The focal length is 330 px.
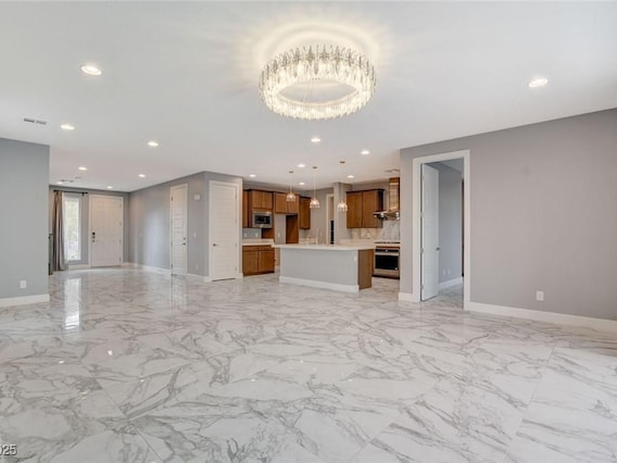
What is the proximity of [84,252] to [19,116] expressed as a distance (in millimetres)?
8054

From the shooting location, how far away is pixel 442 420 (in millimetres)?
2103

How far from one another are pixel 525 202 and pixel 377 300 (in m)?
2.70

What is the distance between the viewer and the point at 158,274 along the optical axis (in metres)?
9.40

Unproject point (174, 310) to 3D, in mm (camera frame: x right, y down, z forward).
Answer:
(-2065, 1210, 5012)

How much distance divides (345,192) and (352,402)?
822 cm

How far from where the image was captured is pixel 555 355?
3.21 m

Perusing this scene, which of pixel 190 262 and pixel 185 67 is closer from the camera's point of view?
pixel 185 67

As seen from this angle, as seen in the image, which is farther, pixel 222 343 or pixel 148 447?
pixel 222 343

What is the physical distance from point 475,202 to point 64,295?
747cm

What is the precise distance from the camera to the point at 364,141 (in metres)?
5.44

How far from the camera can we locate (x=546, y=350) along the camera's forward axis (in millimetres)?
3359

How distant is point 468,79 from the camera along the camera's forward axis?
323 centimetres

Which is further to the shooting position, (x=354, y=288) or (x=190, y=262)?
(x=190, y=262)

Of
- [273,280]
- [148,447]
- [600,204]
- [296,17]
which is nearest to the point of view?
[148,447]

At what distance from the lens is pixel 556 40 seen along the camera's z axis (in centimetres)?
259

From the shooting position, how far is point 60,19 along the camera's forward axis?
2.25m

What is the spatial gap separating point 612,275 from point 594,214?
76 centimetres

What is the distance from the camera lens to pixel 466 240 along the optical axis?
514 centimetres

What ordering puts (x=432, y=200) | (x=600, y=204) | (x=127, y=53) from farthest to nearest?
(x=432, y=200), (x=600, y=204), (x=127, y=53)

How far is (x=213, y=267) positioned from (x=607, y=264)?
7.23 meters

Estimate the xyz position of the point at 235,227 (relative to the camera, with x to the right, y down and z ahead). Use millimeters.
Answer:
(-1932, -100, 8593)

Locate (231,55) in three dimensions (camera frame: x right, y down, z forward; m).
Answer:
(-0.65, -1.48, 2.75)
